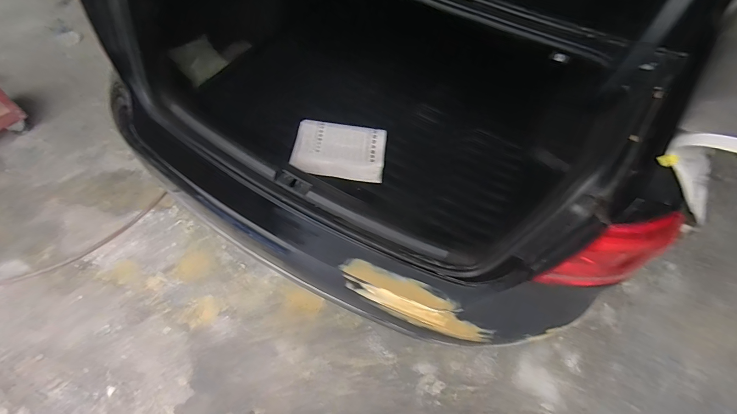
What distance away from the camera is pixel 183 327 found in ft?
4.305

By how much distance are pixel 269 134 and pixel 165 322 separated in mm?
825

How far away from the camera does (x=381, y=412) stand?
1.223 metres

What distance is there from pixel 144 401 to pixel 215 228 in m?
0.665

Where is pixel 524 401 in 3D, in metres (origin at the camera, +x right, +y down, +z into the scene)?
(0.570, 0.713, 1.256)

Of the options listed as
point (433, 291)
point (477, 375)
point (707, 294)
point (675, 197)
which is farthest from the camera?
point (707, 294)

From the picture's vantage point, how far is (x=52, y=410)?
1144 mm

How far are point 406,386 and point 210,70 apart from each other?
4.409 feet

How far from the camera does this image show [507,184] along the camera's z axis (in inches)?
45.30

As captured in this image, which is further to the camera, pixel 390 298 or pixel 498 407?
pixel 498 407

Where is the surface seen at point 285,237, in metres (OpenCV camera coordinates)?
(-0.200, 0.074, 0.829)

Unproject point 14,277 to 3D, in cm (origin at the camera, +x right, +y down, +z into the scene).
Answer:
(-139.7, 27.8, 135.1)

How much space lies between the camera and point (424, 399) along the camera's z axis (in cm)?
123.6

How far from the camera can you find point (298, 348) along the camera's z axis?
1302 mm

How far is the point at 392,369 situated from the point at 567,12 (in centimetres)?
131.7

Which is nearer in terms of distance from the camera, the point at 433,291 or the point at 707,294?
the point at 433,291

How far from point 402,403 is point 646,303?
107.0cm

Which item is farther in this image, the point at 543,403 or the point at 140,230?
the point at 140,230

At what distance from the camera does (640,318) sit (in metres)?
1.377

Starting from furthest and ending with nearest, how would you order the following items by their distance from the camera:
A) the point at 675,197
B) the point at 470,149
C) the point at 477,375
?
1. the point at 477,375
2. the point at 470,149
3. the point at 675,197

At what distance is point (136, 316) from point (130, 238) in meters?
0.377

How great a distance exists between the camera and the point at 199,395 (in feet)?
3.954

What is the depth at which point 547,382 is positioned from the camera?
1.261 m
